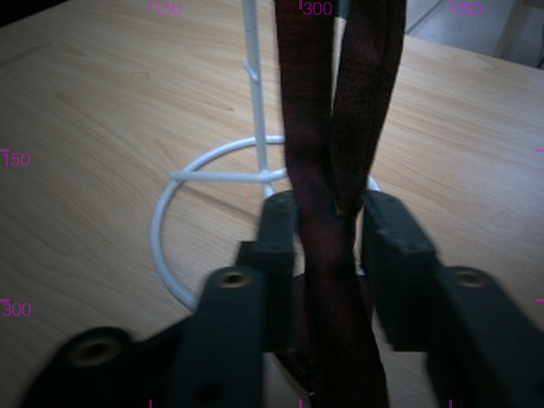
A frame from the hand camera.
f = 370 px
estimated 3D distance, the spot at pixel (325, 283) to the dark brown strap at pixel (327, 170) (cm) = 3.3
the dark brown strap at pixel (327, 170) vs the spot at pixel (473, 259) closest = dark brown strap at pixel (327, 170)
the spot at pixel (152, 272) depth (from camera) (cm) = 20.1
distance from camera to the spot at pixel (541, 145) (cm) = 24.2
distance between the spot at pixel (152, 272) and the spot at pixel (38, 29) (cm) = 35.2
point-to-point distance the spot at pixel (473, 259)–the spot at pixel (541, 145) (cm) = 11.9
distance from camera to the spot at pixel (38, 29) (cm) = 40.6
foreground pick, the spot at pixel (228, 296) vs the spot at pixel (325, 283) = spot at pixel (228, 296)
